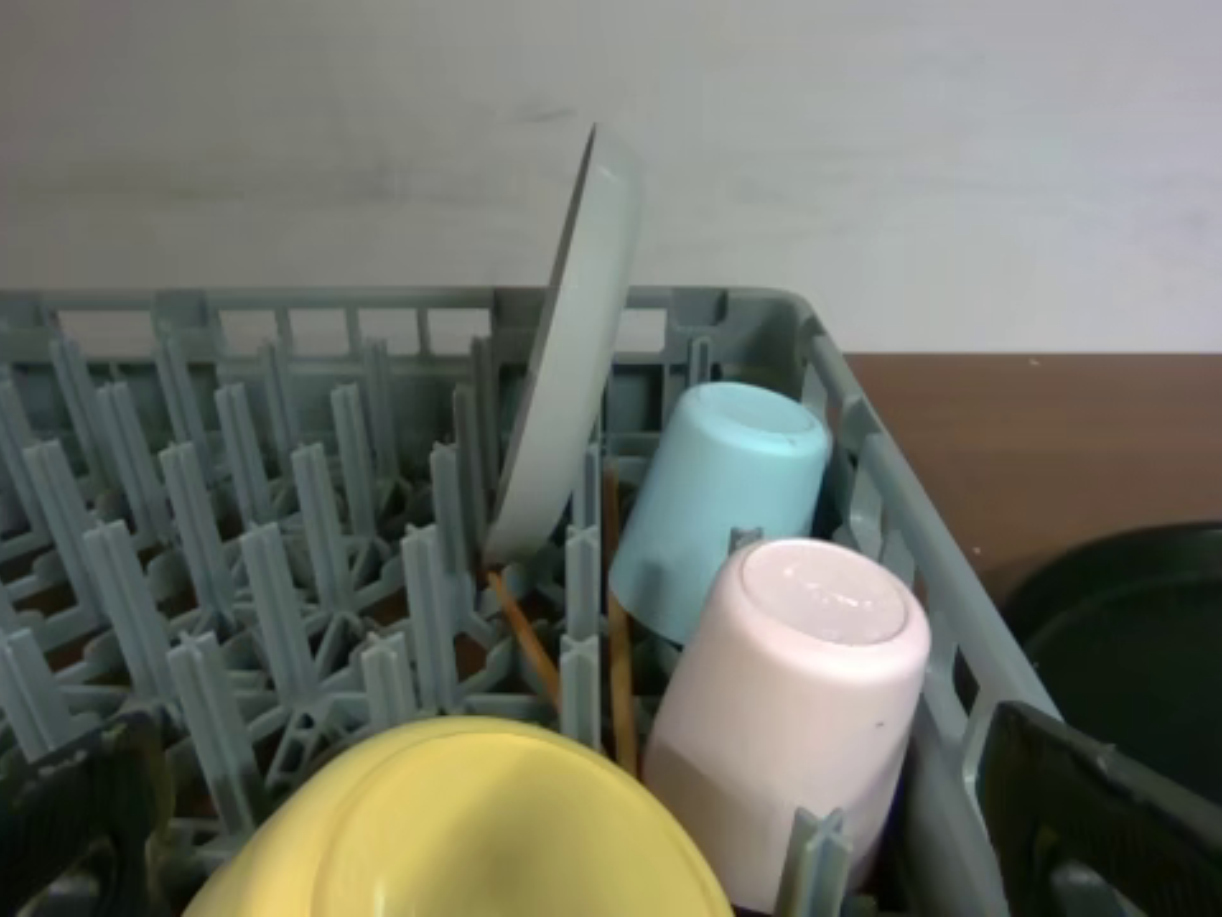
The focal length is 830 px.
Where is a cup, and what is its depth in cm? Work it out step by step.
Pixel: (739, 462)
Opposite edges: (672, 641), (771, 393)
Apparent size = √((771 - 672)² + (641 - 393)²) = 267 px
Real size ≈ 10.0 cm
Distance from the camera = focal length × real size / apparent size = 830 × 10.0 / 267 = 31.1 cm
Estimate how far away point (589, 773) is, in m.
0.176
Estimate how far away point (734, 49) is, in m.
0.521
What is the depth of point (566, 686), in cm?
22.1
